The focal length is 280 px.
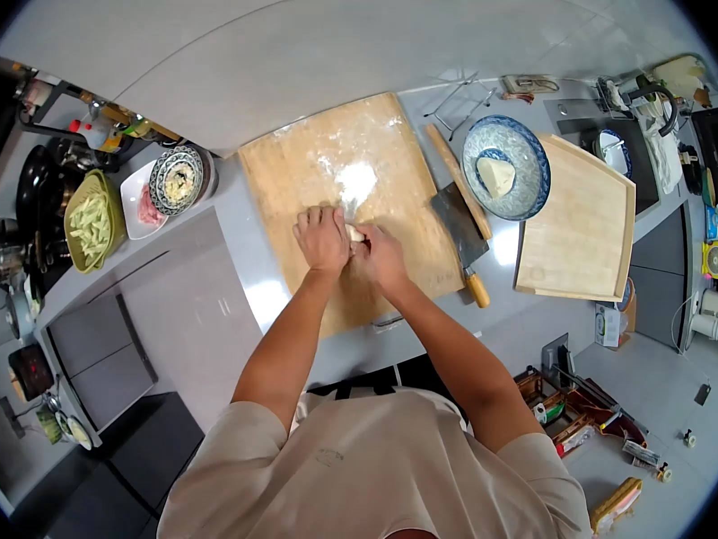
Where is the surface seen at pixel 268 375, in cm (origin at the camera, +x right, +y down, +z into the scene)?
(-11.7, 13.8, 32.6)

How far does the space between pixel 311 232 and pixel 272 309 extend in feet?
0.668

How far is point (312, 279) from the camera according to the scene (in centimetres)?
47.8

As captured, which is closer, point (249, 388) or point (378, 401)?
point (249, 388)

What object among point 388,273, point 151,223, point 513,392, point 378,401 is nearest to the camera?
point 513,392

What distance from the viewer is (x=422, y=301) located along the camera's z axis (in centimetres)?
43.6

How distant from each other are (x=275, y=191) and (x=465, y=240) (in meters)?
0.411

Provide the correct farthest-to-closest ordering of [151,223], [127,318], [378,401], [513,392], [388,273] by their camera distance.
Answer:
[127,318]
[151,223]
[388,273]
[378,401]
[513,392]

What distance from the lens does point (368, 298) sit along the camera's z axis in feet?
1.887

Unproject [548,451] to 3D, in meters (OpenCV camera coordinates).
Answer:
(0.223, 0.210, 0.210)

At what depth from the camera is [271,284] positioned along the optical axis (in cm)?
57.7

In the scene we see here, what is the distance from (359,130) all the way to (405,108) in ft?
0.415

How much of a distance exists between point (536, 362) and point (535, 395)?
0.747 ft

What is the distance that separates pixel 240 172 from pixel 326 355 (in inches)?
17.78

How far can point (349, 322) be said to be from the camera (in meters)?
0.584

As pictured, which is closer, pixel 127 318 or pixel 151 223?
pixel 151 223

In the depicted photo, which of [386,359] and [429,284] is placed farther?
[386,359]

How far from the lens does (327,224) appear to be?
48.9 cm

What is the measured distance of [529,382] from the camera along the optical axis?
135.2 cm

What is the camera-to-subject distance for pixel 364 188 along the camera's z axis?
53.8 cm

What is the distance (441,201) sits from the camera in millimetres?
540

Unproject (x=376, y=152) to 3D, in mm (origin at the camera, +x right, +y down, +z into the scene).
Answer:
(37, -238, 527)

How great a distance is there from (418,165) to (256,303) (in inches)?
18.06
